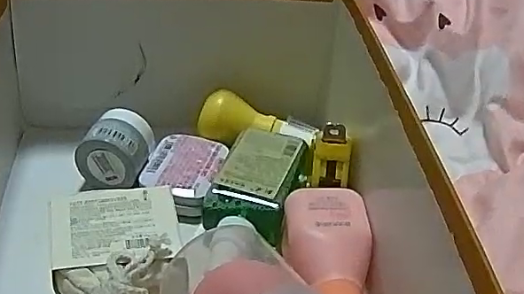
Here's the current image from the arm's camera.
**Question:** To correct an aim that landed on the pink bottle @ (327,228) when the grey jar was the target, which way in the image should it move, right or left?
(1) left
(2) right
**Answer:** (1)

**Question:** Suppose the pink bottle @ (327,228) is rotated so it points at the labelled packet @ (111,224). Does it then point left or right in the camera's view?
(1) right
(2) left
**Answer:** (2)

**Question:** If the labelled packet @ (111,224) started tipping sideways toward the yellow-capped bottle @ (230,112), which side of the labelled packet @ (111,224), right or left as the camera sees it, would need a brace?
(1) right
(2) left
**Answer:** (1)

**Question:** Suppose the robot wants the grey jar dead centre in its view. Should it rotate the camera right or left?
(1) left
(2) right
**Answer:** (1)

